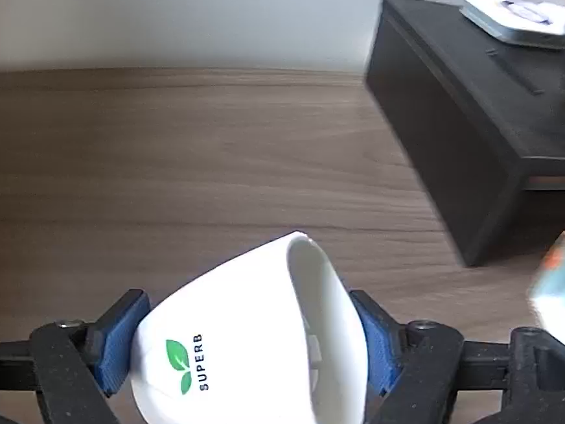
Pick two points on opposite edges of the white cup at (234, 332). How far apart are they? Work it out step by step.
Physical span ≈ 5.7 cm
Opposite edges: (138, 328), (364, 339)
Apparent span = √((364 - 138)² + (339 - 328)²) = 226 px
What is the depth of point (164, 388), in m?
0.106
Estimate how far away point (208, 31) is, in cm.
36.1
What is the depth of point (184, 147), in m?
0.293
